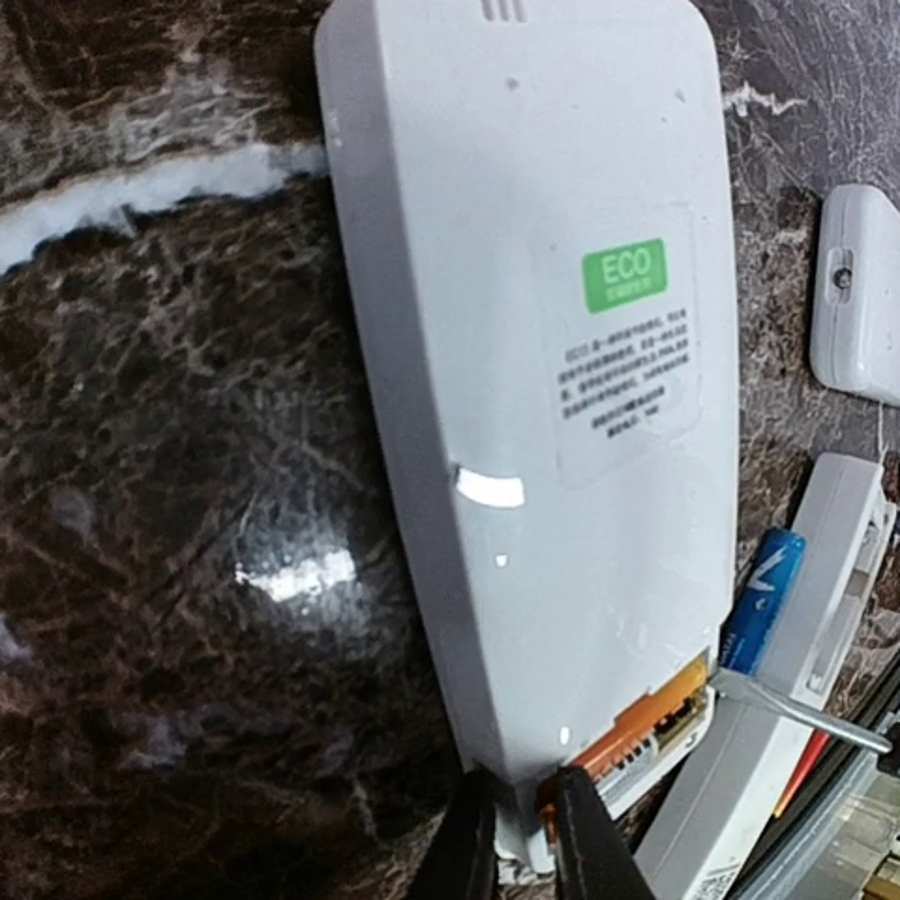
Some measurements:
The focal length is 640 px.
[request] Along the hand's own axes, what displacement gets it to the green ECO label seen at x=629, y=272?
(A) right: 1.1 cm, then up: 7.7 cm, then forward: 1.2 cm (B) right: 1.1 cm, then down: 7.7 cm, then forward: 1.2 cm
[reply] (A)
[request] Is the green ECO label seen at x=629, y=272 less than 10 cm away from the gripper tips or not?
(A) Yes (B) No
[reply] (A)
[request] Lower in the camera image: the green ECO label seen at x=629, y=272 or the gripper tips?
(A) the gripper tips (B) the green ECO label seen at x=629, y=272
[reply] (A)
